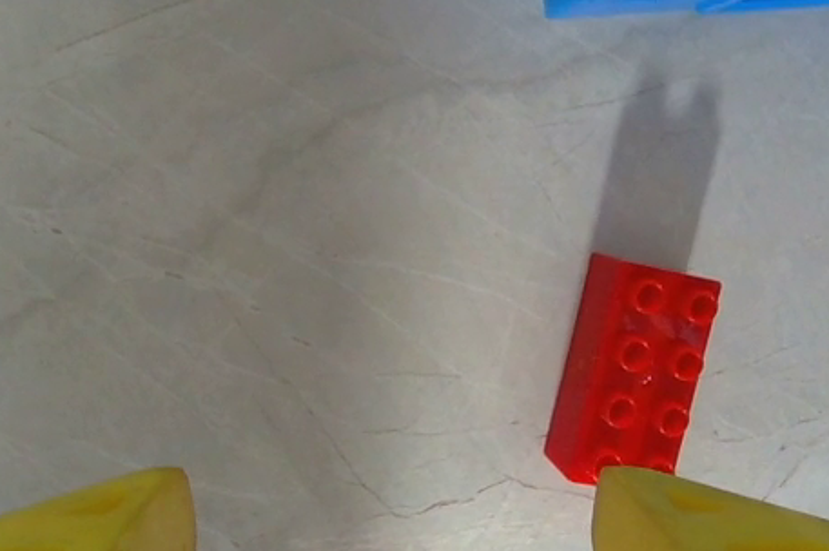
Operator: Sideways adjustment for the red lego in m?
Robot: right: 0.069 m
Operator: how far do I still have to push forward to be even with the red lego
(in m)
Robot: 0.096 m
